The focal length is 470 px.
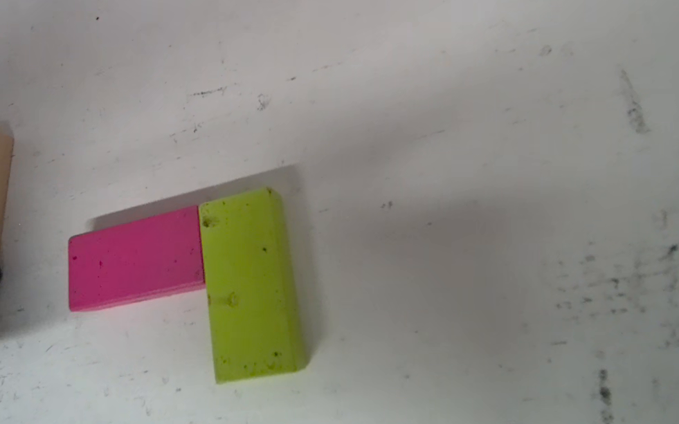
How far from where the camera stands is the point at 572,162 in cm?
16.8

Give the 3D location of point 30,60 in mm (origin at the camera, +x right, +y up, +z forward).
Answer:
(-162, 74, 220)

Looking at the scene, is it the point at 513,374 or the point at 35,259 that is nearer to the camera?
the point at 513,374

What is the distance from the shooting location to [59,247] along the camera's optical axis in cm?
19.6

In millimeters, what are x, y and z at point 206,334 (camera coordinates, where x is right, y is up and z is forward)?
(-52, -44, 177)

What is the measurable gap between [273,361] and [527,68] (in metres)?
0.130

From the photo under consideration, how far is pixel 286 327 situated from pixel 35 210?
13.8 cm

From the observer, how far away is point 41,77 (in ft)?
0.710

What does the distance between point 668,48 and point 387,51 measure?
0.091 metres

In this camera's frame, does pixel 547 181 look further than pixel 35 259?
No

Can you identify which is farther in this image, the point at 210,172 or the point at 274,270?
the point at 210,172

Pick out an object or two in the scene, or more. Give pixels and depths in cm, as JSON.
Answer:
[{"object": "magenta block", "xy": [138, 267], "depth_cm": 17.1}]

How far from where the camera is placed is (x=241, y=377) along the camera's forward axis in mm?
157

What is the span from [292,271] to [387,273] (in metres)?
0.035

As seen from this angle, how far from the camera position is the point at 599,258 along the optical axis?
0.161m

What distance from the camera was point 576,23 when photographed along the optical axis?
17.6 cm

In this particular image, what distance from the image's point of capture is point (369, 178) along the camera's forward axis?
7.01 inches

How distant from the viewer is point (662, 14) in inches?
6.75
